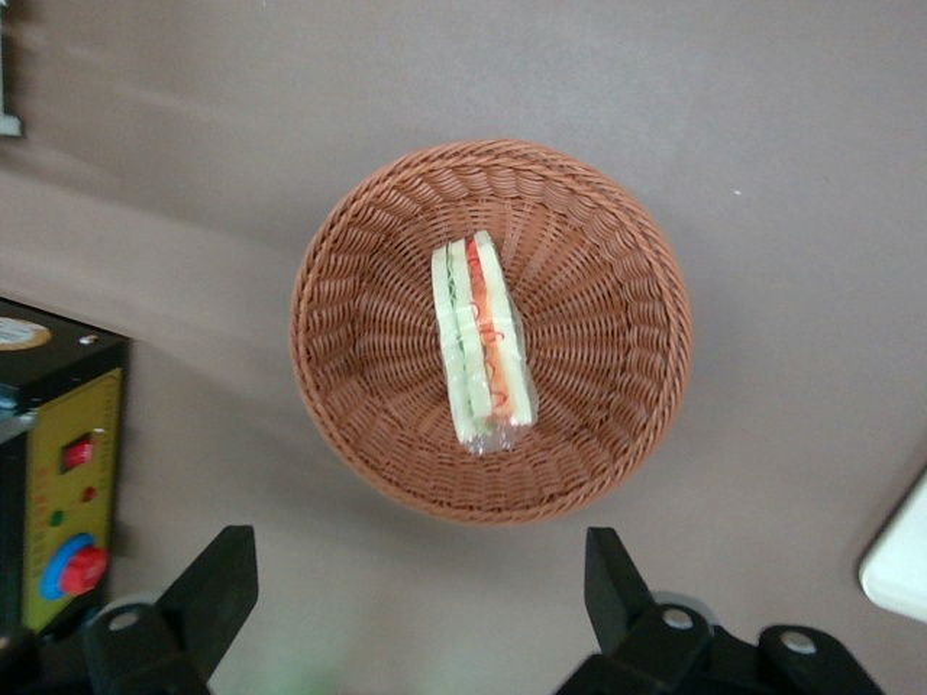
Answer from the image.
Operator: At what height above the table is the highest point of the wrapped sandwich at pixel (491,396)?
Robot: approx. 131 millimetres
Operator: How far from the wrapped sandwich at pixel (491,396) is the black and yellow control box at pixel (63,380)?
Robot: approx. 330 millimetres
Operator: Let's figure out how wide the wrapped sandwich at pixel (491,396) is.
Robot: approx. 53 millimetres
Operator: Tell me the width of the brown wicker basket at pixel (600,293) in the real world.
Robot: approx. 288 millimetres
